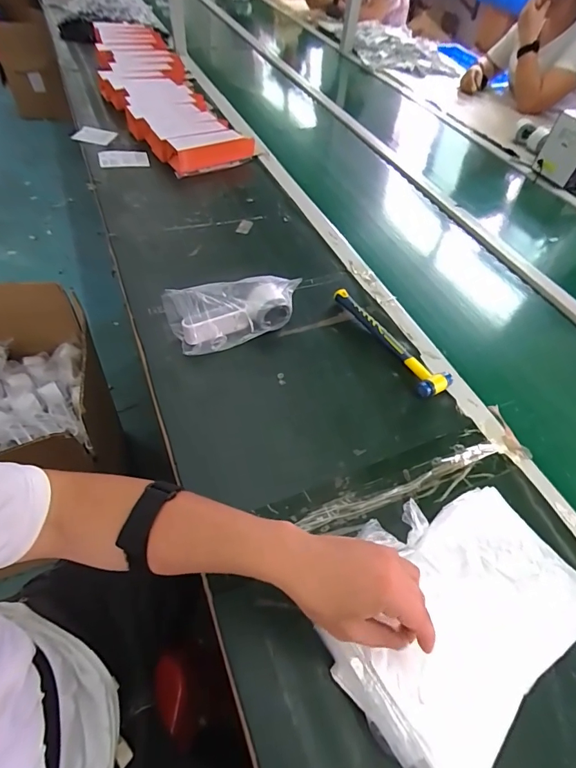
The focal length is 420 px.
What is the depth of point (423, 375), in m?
0.66
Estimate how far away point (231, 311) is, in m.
0.61
